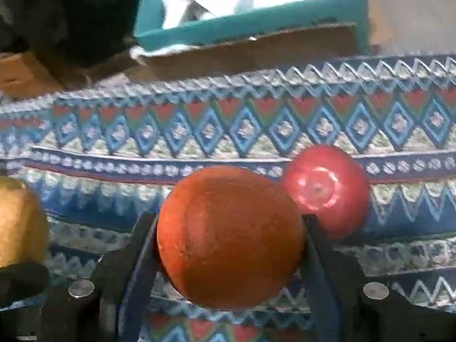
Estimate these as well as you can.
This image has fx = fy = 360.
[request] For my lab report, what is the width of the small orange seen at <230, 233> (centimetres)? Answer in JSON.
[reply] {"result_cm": 4.2}
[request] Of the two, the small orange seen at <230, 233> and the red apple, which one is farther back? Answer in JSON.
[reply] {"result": "red apple"}
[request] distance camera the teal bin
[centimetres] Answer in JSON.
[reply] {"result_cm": 45.3}
